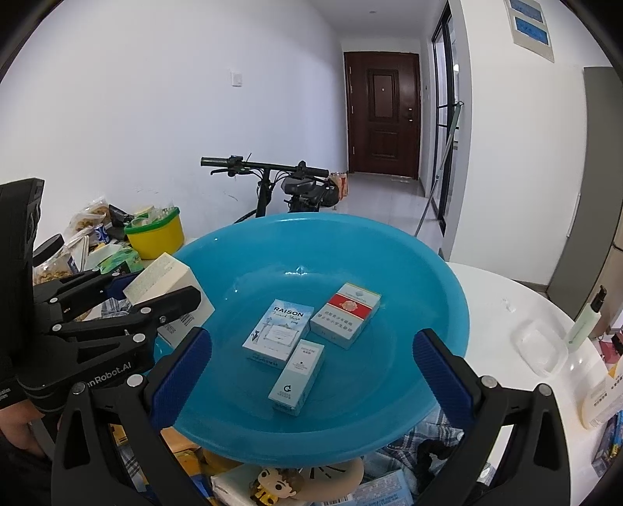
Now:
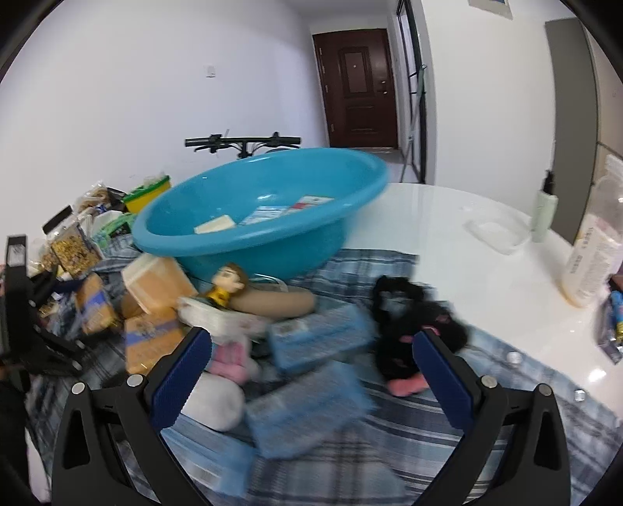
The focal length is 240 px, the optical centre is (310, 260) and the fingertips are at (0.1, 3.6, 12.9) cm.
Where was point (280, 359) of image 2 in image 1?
out of view
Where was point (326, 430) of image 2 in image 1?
out of view
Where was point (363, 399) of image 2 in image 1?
out of view
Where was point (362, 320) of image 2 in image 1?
[407, 486]
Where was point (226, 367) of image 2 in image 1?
out of view
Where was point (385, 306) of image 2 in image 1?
[432, 467]
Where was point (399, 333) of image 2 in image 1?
out of view
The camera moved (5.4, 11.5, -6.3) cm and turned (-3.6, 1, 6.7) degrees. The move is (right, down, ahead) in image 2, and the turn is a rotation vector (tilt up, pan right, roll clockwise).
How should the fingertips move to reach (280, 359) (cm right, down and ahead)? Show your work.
In image 1: out of view, so can't triangulate
Depth ≈ 16.5 cm
Right of the camera ≈ -2.2 cm
Down from the camera ≈ 7.3 cm
Offset = (right, down, depth) - fingertips = (-2.2, 7.3, 16.5) - (0.1, 3.6, 12.9) = (-2.3, 3.7, 3.6) cm
Is that point where the fingertips would close? no
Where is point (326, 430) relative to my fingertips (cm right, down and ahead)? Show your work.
In image 1: out of view, so can't triangulate
Depth ≈ 11.3 cm
Right of the camera ≈ 0.9 cm
Down from the camera ≈ 9.8 cm
Offset = (right, down, depth) - fingertips = (0.9, 9.8, 11.3) - (0.1, 3.6, 12.9) = (0.8, 6.2, -1.6) cm
Is that point where the fingertips would close? no
